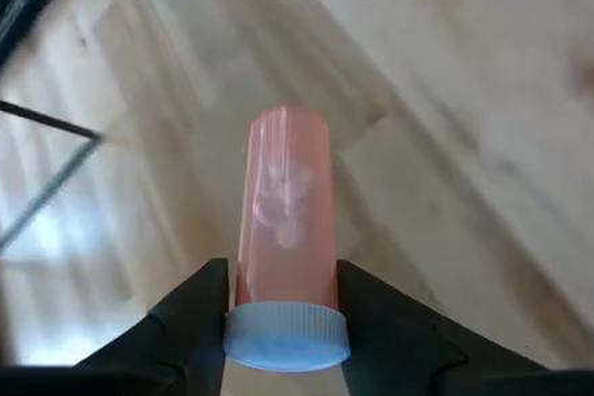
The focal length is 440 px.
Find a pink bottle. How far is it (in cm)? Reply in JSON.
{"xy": [283, 223], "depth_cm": 10.1}
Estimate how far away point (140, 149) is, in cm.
33.7
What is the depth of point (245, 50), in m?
0.291
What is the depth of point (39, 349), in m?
0.376
